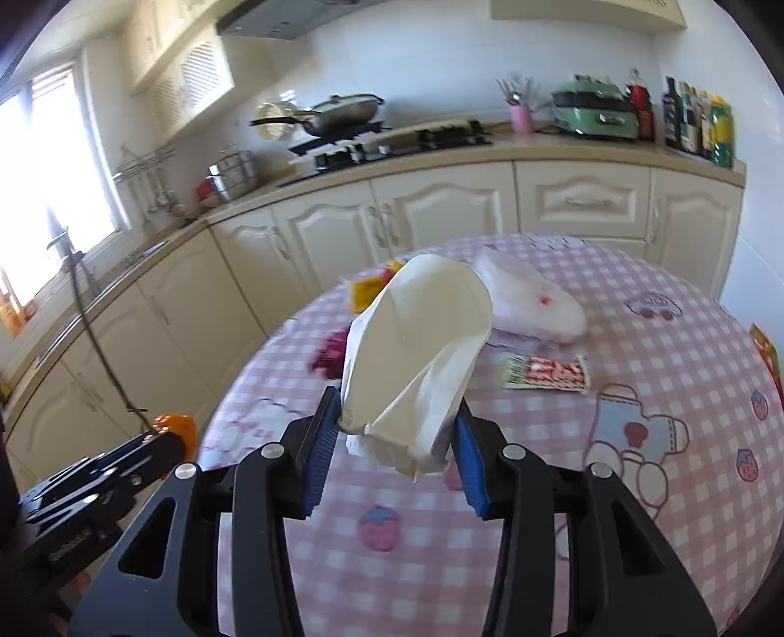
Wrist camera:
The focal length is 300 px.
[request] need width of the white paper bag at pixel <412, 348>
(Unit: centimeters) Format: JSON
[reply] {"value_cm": 5.1}
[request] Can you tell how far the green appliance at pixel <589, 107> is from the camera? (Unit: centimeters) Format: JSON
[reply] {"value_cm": 55.0}
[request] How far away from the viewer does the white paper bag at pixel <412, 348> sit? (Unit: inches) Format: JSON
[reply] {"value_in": 4.6}
